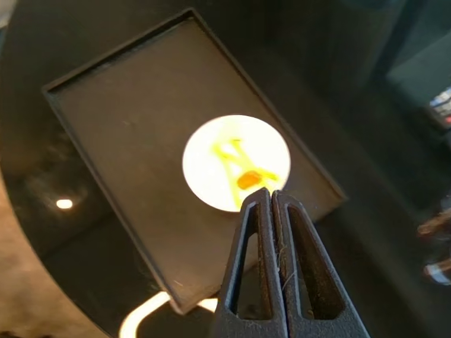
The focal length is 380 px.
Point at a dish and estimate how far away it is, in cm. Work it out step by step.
Pixel: (236, 160)
Edge pixels: (188, 186), (280, 135)
Apparent size = sqrt((280 - 188)**2 + (186 - 135)**2) = 105 px
Actual size ~ 12.2 cm
Depth = focal length * actual size / apparent size = 380 * 12.2 / 105 = 44.2 cm
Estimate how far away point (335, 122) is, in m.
0.502
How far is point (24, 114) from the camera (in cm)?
52.3
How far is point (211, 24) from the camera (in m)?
0.550
